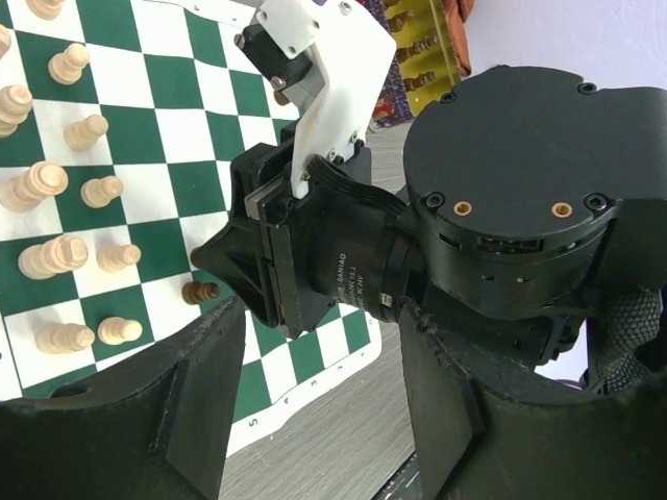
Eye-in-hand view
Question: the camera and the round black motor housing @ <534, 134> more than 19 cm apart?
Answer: no

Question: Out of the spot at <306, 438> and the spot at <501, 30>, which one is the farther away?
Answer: spot at <501, 30>

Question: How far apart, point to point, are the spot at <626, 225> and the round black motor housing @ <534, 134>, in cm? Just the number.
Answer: 3.1

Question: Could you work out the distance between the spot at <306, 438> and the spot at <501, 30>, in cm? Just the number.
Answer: 71.1

